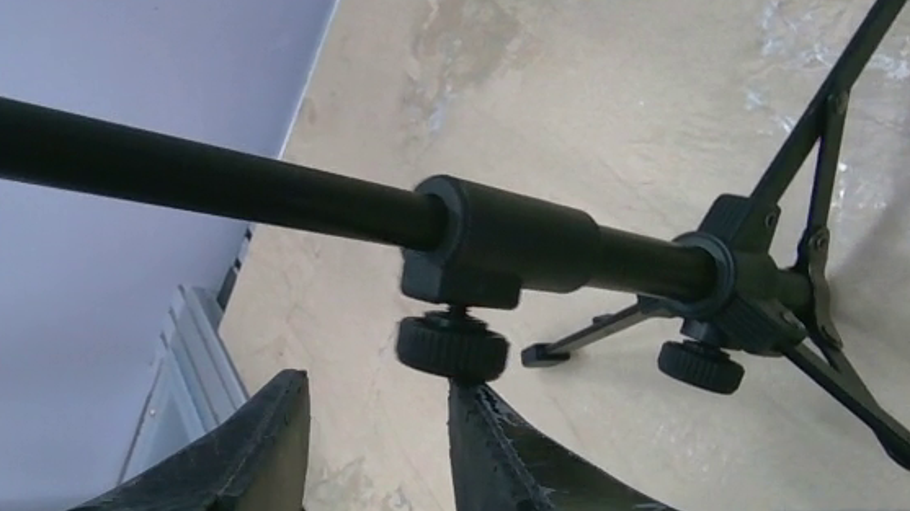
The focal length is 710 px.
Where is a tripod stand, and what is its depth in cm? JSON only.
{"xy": [526, 244], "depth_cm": 13.5}
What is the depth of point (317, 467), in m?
0.45
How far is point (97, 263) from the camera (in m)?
0.59
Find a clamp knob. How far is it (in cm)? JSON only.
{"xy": [450, 343], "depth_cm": 13.2}
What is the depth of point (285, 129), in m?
0.59
